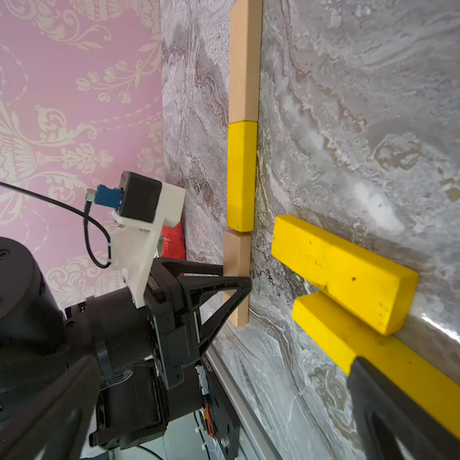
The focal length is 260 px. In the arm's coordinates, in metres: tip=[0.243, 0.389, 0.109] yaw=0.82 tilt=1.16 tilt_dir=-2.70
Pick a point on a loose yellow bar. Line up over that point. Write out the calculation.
Loose yellow bar: at (429, 382)
Going straight down, the gripper lands at: (367, 327)
Gap right in the picture ≈ 0.026 m
Gap up in the picture ≈ -0.012 m
Picture right, in the arm's axes = (cos(yaw), sin(yaw)) = (cos(0.82), sin(0.82)) = (0.682, 0.731)
Picture up, in the arm's axes = (-sin(yaw), cos(yaw)) = (-0.731, 0.682)
Move = gap right × picture right + gap up × picture up = 0.026 × (0.682, 0.731) + (-0.012) × (-0.731, 0.682) = (0.027, 0.011) m
Goal = tip + move = (0.243, 0.389) + (0.027, 0.011) = (0.270, 0.400) m
Distance to move = √(0.027² + 0.011²) = 0.029 m
Lined up before moving (within 0.02 m)? 0.029 ≥ 0.02, so no
